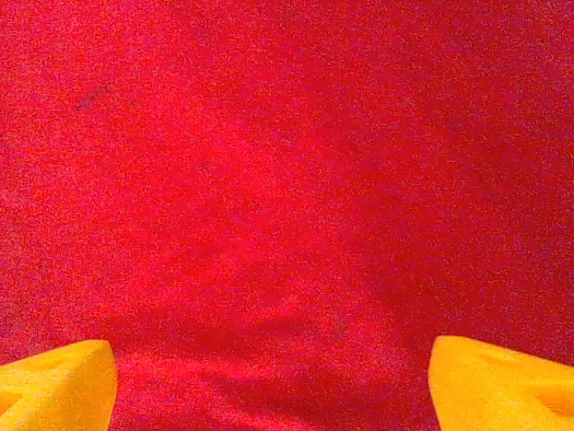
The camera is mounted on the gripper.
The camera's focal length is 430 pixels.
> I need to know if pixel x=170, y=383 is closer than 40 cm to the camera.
Yes.
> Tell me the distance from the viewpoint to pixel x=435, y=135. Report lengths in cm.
Approximately 19.2 cm.
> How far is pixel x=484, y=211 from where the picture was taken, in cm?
About 18.9 cm from the camera.
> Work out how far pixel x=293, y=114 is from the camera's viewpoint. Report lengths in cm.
I'd say 21.7 cm.
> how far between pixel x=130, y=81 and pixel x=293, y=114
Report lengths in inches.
Just about 4.4 in.
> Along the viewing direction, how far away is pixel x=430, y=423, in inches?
It's about 8.2 in away.
